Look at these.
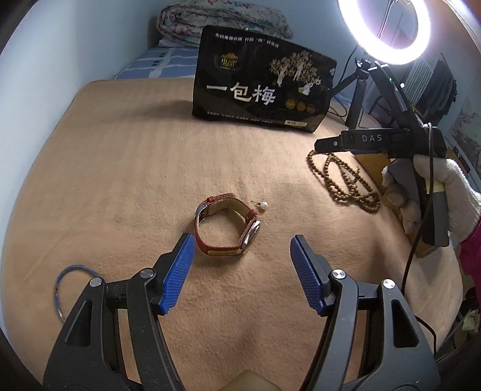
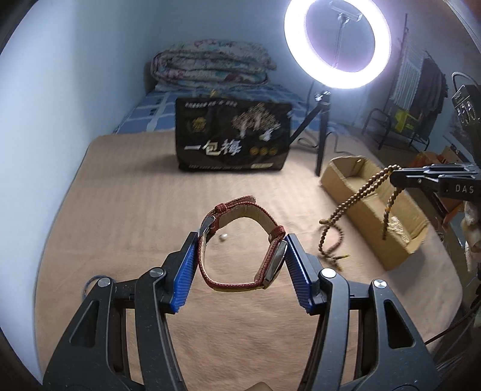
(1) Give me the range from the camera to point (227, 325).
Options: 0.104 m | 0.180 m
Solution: 0.180 m
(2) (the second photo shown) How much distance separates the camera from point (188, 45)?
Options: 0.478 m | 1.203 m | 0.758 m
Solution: 0.758 m
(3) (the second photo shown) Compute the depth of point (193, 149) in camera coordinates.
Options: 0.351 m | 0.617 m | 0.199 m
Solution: 0.351 m
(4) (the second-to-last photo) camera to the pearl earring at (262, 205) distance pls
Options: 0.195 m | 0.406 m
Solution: 0.195 m
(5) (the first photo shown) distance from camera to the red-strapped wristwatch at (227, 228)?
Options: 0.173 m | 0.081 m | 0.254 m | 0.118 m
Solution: 0.173 m
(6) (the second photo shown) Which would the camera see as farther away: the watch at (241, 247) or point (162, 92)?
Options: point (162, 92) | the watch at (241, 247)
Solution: point (162, 92)
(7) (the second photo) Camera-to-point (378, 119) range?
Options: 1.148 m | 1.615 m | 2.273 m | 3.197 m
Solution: 1.615 m
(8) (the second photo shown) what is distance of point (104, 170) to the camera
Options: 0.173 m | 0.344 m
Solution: 0.344 m
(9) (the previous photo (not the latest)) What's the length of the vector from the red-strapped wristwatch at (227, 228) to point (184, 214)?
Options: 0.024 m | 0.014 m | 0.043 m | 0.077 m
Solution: 0.043 m
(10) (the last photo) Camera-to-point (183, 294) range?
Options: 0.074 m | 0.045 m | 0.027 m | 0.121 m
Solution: 0.074 m
